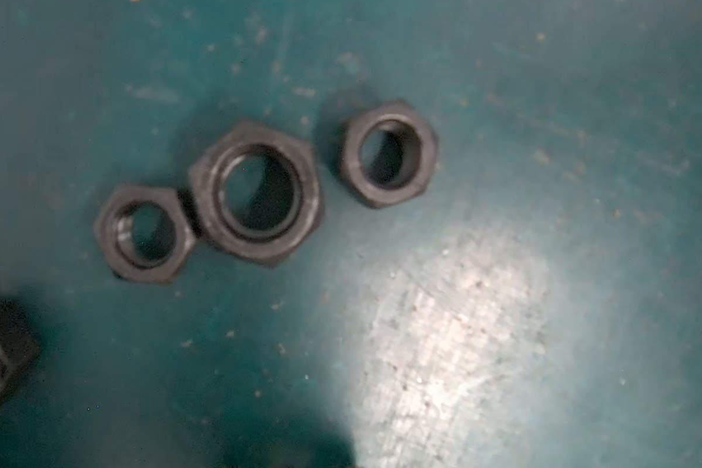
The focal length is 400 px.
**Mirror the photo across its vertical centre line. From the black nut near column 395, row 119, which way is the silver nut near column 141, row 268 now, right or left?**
Right.

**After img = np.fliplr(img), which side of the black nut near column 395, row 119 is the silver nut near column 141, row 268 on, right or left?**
Right.

